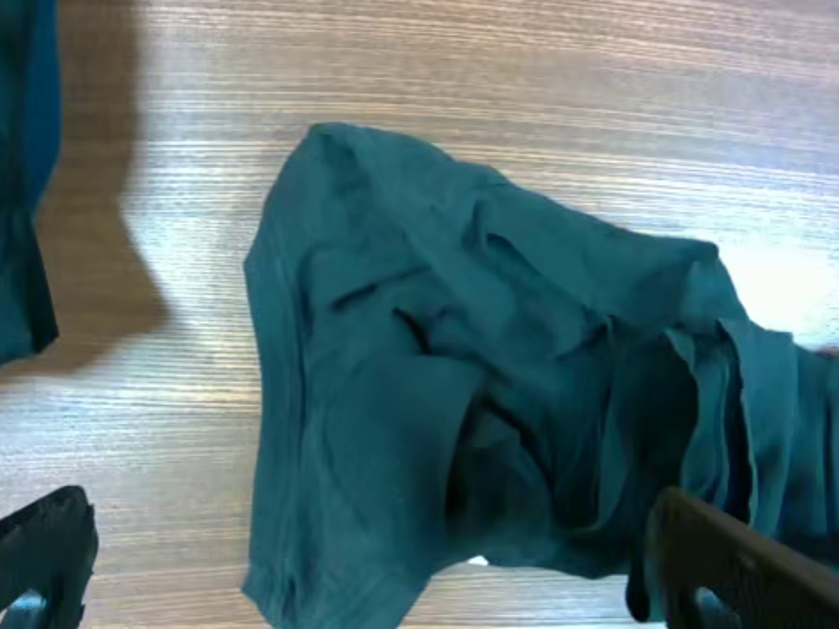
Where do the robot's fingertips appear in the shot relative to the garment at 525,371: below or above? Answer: below
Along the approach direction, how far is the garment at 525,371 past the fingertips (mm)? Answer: 178
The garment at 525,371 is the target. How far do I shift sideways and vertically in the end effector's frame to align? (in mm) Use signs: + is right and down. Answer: 77, 83
